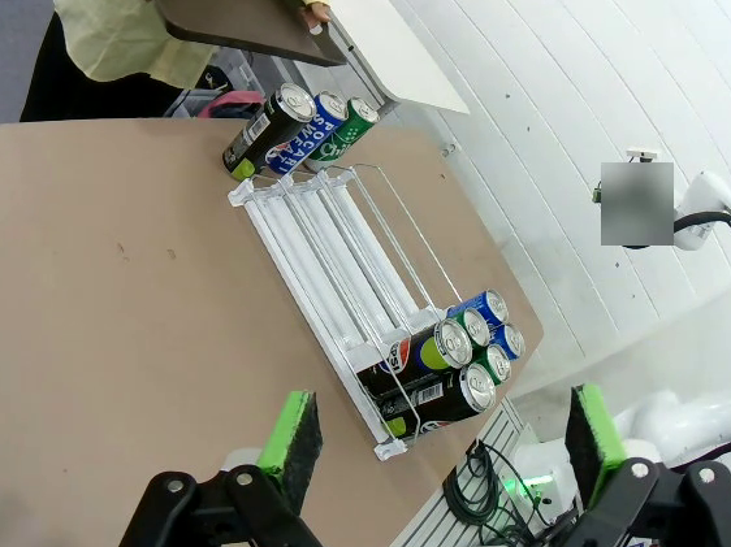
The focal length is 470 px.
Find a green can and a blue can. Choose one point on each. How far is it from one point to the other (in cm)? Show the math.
Green can: at (364, 116), depth ~ 64.8 cm
Blue can: at (284, 159), depth ~ 60.7 cm
Difference across the image ~ 12.6 cm
Depth difference = 64.8 - 60.7 = 4.1 cm
Straight-line distance = sqrt(difference across the image**2 + depth difference**2) = sqrt(12.6**2 + 4.1**2) = 13.3 cm
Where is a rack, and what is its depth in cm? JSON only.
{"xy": [353, 295], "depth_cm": 63.6}
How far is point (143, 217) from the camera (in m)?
0.464
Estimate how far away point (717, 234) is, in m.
1.510
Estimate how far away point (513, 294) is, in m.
1.056
